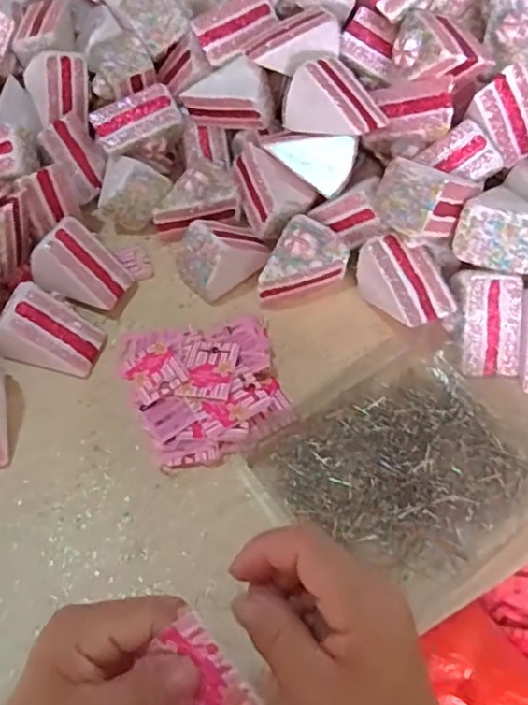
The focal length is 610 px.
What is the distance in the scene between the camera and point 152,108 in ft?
2.08

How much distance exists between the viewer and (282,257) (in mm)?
568

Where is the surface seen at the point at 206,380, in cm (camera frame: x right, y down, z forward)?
(-5.1, 2.1, 52.7)

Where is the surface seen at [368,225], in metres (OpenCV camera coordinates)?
(0.098, -0.122, 0.574)

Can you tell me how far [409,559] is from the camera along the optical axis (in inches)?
18.99

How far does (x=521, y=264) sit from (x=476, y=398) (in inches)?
4.84

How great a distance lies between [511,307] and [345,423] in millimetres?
180

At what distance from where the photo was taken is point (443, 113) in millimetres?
531

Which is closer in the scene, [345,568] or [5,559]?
[345,568]

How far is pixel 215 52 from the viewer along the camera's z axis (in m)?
0.60

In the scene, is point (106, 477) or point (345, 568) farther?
point (106, 477)

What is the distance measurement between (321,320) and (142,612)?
0.37 metres

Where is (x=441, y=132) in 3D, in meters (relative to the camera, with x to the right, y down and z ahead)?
(0.159, -0.200, 0.541)

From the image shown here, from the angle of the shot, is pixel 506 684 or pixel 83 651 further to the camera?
pixel 506 684

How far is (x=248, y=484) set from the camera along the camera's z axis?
1.680 feet

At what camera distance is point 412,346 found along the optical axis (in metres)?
0.58

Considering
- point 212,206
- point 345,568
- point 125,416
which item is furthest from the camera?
point 212,206

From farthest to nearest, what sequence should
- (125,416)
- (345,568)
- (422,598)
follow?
(125,416)
(422,598)
(345,568)

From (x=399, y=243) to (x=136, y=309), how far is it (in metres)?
0.26

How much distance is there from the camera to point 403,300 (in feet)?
1.78

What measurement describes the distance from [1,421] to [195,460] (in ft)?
0.56

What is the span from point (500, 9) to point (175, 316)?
0.42 metres

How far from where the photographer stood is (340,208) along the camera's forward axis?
58.5cm
